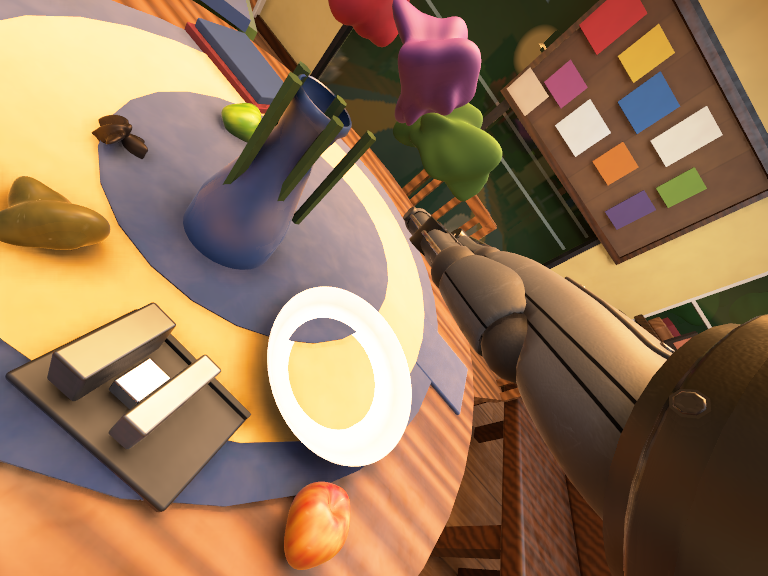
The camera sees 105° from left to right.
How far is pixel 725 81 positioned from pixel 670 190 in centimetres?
64.3

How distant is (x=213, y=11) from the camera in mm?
1131

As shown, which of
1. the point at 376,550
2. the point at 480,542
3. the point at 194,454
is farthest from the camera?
the point at 480,542

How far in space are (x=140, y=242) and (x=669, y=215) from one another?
3089mm

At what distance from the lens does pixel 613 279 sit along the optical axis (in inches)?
100.38

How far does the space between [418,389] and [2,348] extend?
57.2 centimetres

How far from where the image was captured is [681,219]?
219.9 centimetres

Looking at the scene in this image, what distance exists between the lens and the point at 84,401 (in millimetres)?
272

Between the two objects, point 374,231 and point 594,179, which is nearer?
point 374,231

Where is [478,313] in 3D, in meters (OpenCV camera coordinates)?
(0.026, 0.007, 0.083)

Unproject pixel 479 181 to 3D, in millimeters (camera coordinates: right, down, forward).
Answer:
(116, -129, 359)

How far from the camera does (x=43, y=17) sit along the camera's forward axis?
1.400 ft

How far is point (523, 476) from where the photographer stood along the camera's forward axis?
1221 mm

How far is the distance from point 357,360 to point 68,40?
65.6 centimetres

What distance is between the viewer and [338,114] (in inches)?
14.25

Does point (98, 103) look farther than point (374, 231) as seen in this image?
No

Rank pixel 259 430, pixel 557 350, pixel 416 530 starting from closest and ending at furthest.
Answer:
1. pixel 557 350
2. pixel 259 430
3. pixel 416 530

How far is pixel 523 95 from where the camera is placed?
216.8cm

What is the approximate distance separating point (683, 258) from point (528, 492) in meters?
2.328

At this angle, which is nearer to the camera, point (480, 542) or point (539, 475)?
point (480, 542)

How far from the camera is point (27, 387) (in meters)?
0.252

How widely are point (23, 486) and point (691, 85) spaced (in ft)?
10.263

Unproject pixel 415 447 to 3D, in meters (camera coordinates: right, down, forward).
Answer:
(0.059, 0.300, 0.558)
